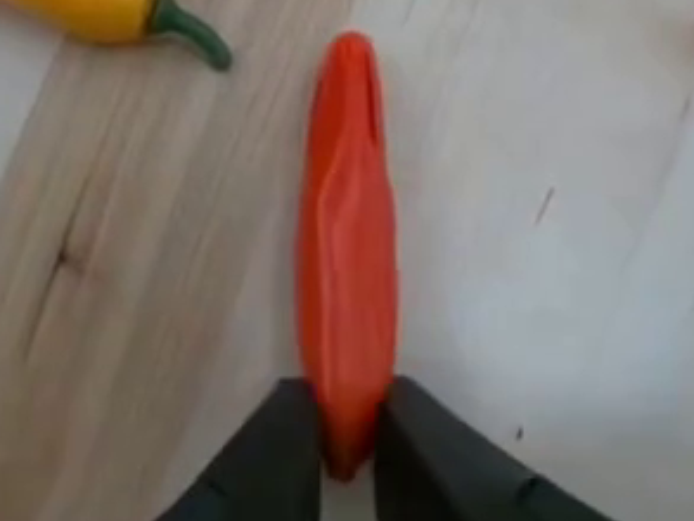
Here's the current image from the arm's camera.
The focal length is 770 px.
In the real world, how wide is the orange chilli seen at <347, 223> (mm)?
12 mm wide.

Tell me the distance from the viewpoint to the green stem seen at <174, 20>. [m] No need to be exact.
Maybe 0.10 m.

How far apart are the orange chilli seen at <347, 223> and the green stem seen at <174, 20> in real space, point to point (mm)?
Straight line: 35 mm.

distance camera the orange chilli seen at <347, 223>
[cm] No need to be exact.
Its depth is about 9 cm.

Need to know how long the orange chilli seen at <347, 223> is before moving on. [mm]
Maybe 56 mm.

